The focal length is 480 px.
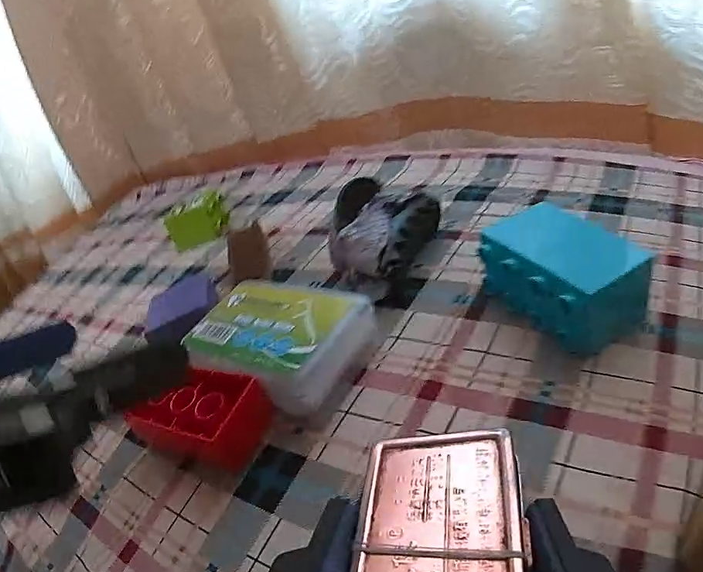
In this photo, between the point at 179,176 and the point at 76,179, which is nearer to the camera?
the point at 179,176

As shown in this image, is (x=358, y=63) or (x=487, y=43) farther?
(x=358, y=63)

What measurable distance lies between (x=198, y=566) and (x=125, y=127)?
0.574m

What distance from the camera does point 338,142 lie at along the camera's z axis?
431 millimetres

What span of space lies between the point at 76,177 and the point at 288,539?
67.2 centimetres

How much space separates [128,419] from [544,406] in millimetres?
167

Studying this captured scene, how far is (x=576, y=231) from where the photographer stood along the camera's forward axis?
17.7 centimetres

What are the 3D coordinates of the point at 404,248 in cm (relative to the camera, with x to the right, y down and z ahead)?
(2.5, -1.8, 22.6)

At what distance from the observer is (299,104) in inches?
16.50

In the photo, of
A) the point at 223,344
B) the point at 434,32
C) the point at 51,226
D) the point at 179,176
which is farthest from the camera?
the point at 51,226

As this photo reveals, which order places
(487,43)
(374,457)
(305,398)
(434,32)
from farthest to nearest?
(434,32) → (487,43) → (305,398) → (374,457)

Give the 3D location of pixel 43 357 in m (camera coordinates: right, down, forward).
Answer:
(-0.151, 0.024, 0.195)

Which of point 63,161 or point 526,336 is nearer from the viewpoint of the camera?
point 526,336

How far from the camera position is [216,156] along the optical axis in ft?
1.717

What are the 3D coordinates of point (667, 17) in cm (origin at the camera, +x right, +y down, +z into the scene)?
(18.8, -19.3, 22.7)

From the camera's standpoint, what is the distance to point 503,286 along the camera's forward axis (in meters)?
0.191

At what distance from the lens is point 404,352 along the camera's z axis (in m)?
0.193

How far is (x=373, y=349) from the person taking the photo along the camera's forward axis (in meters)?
0.201

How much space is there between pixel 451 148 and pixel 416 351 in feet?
0.767

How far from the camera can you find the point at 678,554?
0.299 feet

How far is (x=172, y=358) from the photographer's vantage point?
14.3 centimetres

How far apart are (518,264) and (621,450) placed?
8.1 cm

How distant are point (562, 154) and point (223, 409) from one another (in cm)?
27.9
